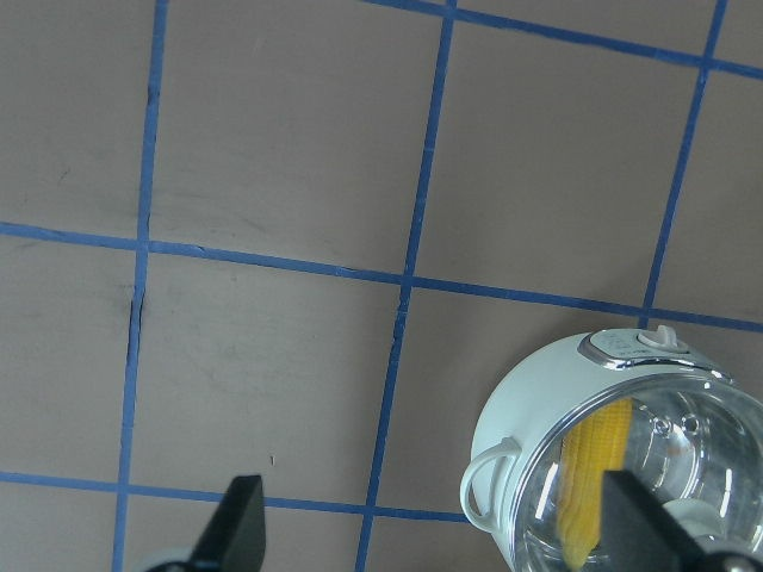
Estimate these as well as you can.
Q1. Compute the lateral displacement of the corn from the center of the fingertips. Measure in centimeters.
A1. right 16.4 cm

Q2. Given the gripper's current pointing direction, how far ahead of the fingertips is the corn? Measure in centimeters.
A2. 29.5 cm

